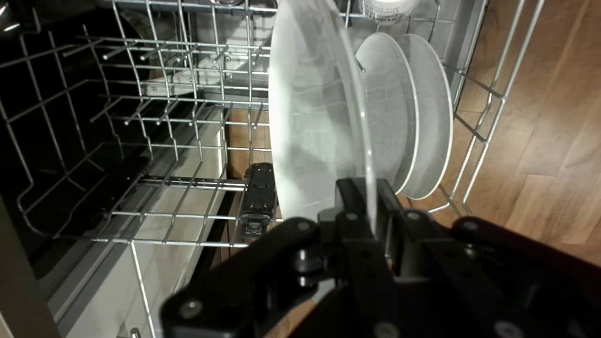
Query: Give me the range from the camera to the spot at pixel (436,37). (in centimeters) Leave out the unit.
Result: 46.5
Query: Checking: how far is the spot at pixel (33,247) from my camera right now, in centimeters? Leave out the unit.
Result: 40.1
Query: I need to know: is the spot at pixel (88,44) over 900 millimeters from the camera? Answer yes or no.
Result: no
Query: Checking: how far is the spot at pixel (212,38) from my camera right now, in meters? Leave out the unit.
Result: 0.489
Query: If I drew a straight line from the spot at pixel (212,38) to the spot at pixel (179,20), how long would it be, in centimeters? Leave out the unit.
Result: 4.8
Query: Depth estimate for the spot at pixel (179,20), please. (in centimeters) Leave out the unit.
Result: 46.3
